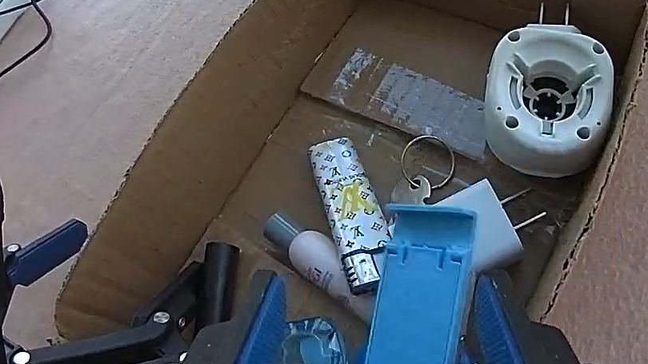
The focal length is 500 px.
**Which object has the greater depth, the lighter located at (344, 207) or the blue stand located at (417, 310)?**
the lighter

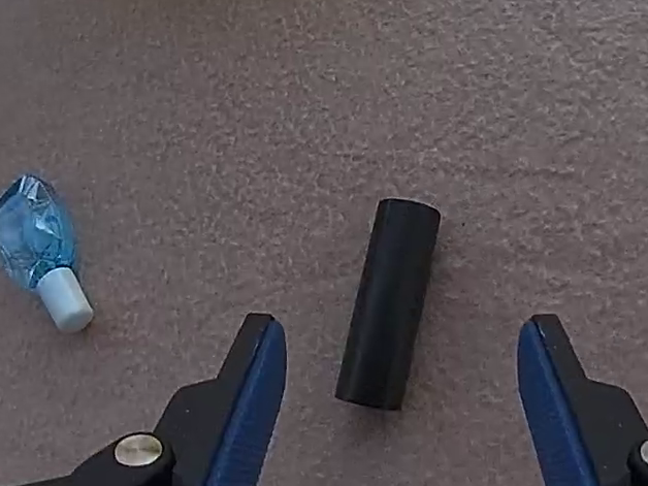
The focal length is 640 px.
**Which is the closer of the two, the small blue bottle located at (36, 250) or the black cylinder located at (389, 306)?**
the black cylinder

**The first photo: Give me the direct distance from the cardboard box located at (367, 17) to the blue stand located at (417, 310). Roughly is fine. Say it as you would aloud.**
seventeen centimetres

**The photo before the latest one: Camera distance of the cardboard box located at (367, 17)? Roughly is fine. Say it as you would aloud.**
twenty-eight centimetres

